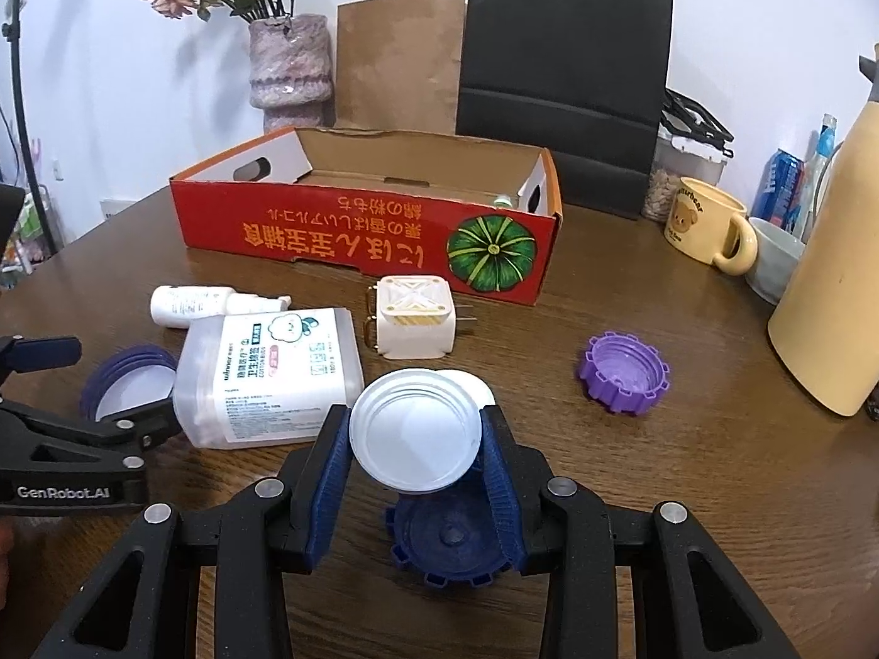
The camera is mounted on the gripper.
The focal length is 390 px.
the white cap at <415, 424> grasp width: 0.040 metres
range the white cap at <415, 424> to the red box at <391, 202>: 0.168 metres
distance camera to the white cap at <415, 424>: 0.113 metres
